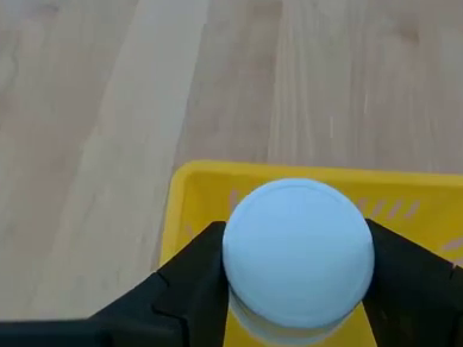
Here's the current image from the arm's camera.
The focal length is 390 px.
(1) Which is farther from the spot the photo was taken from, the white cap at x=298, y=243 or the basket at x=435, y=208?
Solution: The basket lies farther out.
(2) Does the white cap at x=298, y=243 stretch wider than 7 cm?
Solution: no
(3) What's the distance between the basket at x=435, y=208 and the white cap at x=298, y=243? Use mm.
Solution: Estimated: 85 mm.
